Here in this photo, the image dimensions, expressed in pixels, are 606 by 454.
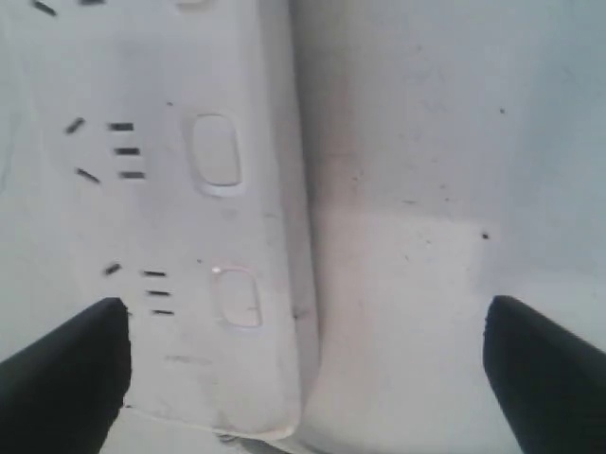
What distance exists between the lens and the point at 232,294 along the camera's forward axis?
132 millimetres

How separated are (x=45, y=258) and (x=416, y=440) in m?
0.157

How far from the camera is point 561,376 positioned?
0.089 metres

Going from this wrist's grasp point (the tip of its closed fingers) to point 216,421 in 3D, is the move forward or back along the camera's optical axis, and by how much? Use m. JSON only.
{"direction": "forward", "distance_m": 0.030}

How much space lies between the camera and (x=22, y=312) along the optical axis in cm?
20.5

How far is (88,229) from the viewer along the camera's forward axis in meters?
0.139

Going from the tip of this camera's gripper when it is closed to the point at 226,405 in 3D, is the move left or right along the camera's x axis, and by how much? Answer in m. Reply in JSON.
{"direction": "left", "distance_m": 0.025}

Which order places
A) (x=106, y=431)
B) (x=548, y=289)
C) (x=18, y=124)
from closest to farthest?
(x=106, y=431), (x=548, y=289), (x=18, y=124)

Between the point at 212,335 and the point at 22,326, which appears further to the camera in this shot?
the point at 22,326

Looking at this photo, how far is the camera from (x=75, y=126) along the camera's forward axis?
0.127 metres

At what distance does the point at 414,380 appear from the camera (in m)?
0.157

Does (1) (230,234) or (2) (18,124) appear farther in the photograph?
(2) (18,124)

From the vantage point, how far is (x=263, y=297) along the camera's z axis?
0.423 ft

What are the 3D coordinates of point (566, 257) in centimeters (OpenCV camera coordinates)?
(7.2, 1.4, 12.7)

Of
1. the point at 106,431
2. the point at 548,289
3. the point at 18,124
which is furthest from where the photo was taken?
the point at 18,124

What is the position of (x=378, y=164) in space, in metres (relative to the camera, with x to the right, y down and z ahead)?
(0.022, -0.012, 0.134)

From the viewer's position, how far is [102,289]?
146mm

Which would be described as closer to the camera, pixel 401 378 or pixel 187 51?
pixel 187 51

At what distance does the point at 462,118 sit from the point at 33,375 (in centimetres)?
11.1

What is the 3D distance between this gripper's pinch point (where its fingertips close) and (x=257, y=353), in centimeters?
2.5

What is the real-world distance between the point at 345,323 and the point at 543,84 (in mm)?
92

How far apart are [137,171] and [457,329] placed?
0.346 ft

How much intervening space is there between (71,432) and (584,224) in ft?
0.425

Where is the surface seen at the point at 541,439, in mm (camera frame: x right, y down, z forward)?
(49, 48, 96)

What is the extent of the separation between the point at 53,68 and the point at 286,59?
62mm

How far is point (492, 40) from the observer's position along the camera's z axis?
11.5 cm

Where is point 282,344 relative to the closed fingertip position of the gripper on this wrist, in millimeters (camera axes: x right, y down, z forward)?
(-7, 8, 13)
